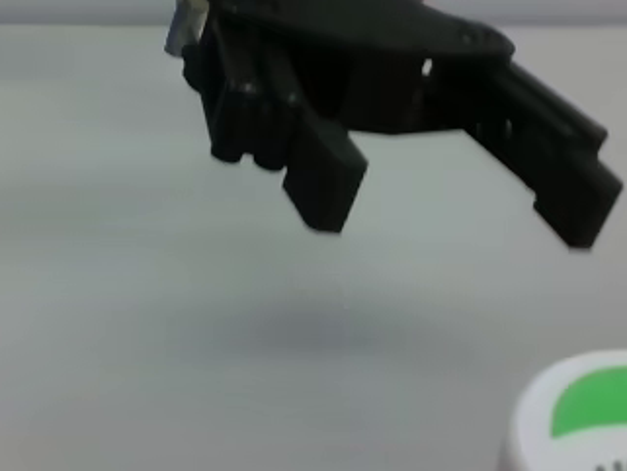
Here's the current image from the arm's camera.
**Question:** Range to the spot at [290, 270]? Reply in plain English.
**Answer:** From the viewpoint of this photo, the spot at [290, 270] is 60.7 cm away.

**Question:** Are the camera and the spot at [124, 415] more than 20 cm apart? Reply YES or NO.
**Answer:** YES.

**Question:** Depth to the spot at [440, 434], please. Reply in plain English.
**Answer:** From the look of it, the spot at [440, 434] is 51.4 cm from the camera.

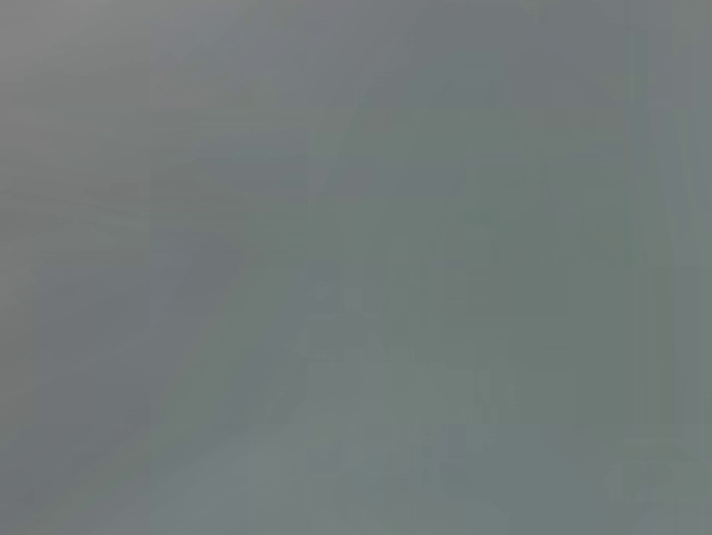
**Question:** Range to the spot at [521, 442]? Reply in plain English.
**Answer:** From the viewpoint of this photo, the spot at [521, 442] is 26.0 cm away.

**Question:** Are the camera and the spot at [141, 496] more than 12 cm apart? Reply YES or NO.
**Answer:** YES.

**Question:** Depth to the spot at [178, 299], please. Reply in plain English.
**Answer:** From the look of it, the spot at [178, 299] is 27.6 cm from the camera.

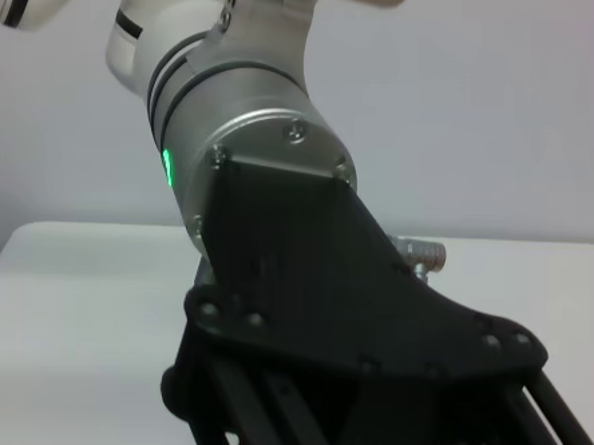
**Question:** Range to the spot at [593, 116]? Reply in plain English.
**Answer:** From the viewpoint of this photo, the spot at [593, 116] is 75.8 cm away.

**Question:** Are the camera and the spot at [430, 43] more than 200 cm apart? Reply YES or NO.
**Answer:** NO.

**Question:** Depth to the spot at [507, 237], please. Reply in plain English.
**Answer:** From the look of it, the spot at [507, 237] is 80.4 cm from the camera.

